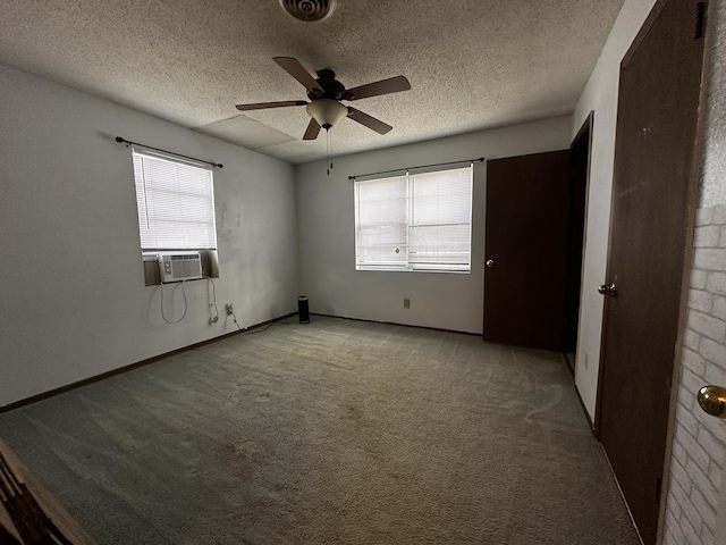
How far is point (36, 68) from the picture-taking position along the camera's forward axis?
6.74 ft

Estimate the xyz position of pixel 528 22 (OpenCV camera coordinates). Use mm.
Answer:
(983, -1490, 1666)

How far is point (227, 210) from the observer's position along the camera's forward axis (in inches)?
143

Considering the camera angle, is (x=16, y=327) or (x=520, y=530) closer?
(x=520, y=530)

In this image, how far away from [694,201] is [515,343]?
2.63m

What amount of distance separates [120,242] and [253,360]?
169 cm

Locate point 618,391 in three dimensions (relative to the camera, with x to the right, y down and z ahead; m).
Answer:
(1.27, 0.59, 1.39)

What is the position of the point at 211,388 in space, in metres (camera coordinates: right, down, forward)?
(-1.29, 0.99, 2.38)

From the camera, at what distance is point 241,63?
201 centimetres

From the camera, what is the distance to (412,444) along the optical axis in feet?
5.49

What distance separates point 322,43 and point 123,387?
3113 millimetres

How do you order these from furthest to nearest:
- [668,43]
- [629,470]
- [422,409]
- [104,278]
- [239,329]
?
[239,329], [104,278], [422,409], [629,470], [668,43]

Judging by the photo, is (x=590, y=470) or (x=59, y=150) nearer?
(x=590, y=470)

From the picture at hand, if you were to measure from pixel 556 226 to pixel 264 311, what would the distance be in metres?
3.90

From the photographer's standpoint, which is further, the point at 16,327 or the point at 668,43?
the point at 16,327

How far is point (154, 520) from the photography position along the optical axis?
123 centimetres

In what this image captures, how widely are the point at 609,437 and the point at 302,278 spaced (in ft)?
13.8

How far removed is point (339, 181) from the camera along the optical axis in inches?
169

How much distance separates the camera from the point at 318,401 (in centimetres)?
216

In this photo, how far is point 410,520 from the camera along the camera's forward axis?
1211mm

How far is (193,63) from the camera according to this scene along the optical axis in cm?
201

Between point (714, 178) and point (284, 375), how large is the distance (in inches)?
110

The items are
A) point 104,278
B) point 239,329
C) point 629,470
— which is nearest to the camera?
point 629,470
